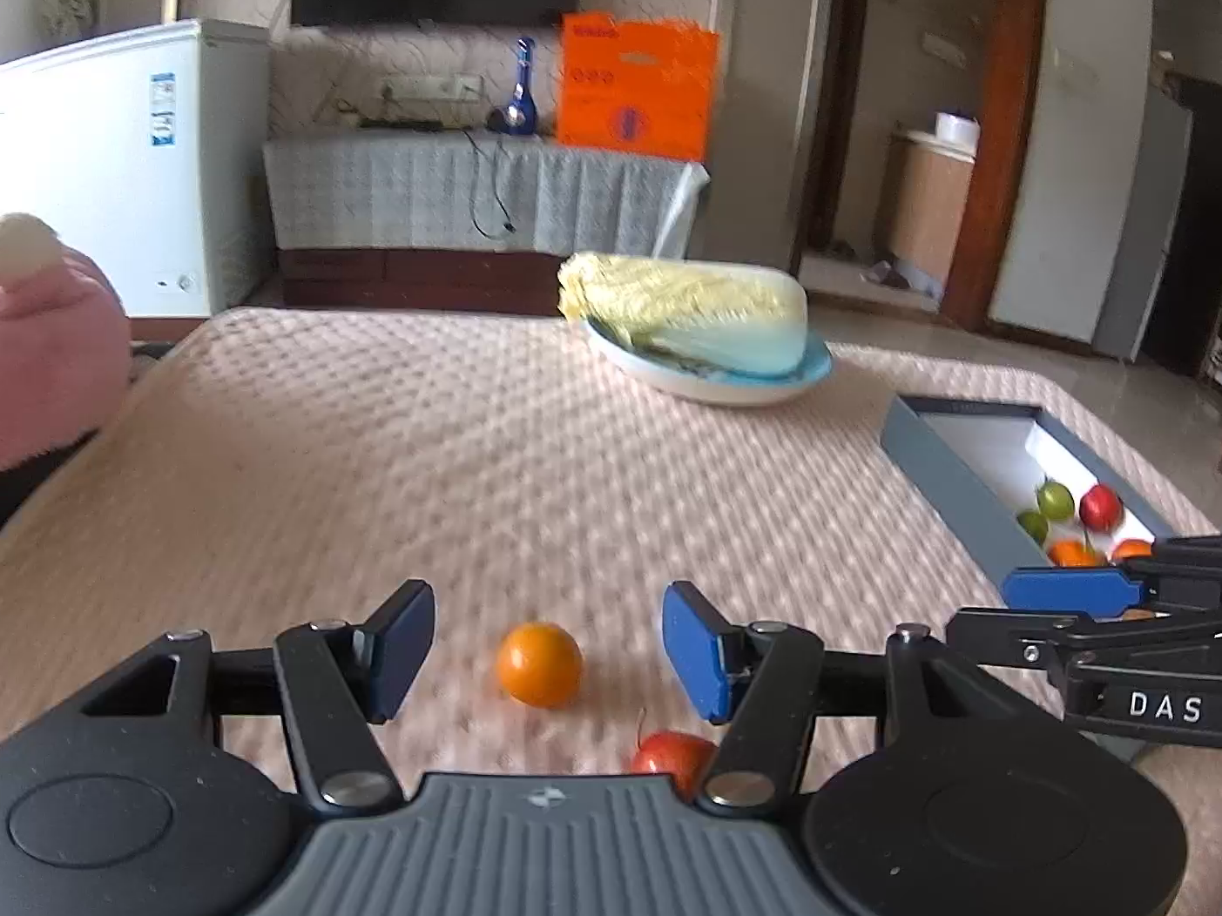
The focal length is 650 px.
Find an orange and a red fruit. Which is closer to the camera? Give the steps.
Orange: at (539, 657), depth ~ 22.3 cm
Red fruit: at (1100, 508), depth ~ 33.8 cm
Compare the depths: 22.3 < 33.8
Answer: orange
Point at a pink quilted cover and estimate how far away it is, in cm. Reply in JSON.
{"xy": [297, 465], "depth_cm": 35.0}
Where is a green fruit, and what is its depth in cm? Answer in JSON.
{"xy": [1052, 496], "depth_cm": 34.9}
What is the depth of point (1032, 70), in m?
1.72
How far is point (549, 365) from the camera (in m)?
0.49
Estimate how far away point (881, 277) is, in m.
2.86
